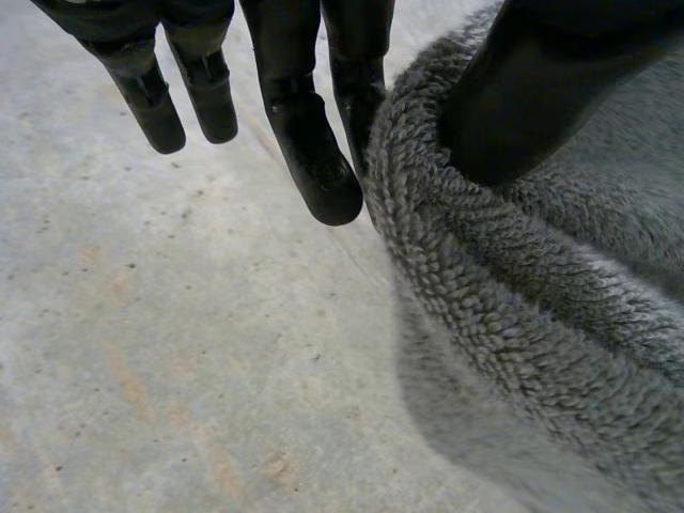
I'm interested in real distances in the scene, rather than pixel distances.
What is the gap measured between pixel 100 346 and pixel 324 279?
30.4 cm

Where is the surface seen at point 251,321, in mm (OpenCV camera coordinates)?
(-124, 83, 568)

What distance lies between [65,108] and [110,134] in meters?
0.088

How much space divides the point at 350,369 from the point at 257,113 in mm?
436

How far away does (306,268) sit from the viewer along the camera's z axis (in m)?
0.603

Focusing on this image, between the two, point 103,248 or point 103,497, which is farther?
point 103,248

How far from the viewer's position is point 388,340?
57.8 centimetres

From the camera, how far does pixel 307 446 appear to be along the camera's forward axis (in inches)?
20.51

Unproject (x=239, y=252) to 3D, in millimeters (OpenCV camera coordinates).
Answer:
(-147, -11, 601)

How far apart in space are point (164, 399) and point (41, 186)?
0.365m

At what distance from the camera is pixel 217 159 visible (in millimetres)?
652

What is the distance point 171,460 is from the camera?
1.644 ft

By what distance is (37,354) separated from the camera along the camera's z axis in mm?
526

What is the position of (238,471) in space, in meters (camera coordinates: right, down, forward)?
(-0.126, 0.256, 0.504)

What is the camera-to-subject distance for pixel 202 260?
0.591m

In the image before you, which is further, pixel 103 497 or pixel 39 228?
pixel 39 228

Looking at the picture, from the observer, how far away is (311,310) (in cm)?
58.2

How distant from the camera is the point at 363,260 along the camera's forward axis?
2.019 feet

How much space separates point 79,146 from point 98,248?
176 mm

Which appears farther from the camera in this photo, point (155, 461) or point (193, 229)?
point (193, 229)

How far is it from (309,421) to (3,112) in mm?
657
